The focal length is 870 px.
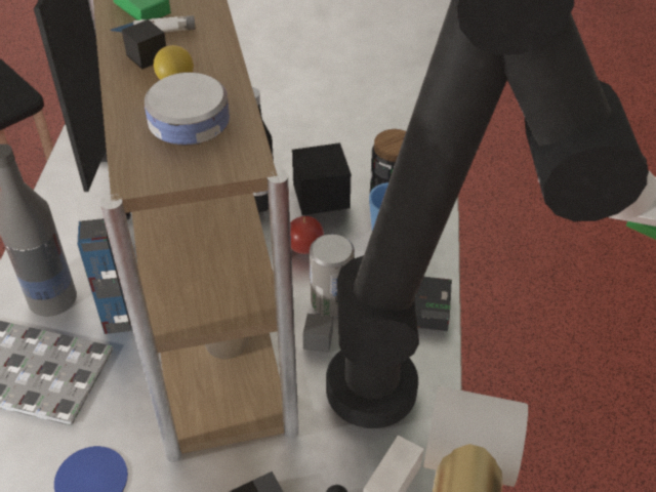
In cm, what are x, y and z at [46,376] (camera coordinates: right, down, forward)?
(-40.5, 18.8, 125.3)

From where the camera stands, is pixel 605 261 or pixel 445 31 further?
pixel 605 261

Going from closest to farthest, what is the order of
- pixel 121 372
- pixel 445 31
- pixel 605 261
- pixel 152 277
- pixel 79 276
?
pixel 445 31 → pixel 152 277 → pixel 121 372 → pixel 79 276 → pixel 605 261

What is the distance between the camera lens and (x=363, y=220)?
58.58 inches

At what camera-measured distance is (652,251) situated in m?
2.542

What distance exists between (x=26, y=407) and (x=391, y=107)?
0.884m

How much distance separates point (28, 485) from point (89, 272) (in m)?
0.294

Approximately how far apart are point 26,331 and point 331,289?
46.4 cm

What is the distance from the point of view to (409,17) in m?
1.924

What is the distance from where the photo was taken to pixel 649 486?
202.9 centimetres

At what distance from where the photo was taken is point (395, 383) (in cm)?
120.0

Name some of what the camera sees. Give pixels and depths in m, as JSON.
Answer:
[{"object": "box", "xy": [321, 178], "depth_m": 1.443}, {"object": "can", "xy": [327, 271], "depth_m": 1.263}, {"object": "ball", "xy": [172, 62], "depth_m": 0.929}]

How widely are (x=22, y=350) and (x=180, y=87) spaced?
0.582 meters

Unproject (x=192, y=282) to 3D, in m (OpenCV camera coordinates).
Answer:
(-0.166, 0.045, 1.066)

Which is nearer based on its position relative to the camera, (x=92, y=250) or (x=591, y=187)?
(x=591, y=187)

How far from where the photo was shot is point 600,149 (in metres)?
0.807

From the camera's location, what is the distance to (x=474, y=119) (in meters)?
0.850

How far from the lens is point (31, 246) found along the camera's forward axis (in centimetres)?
123.2
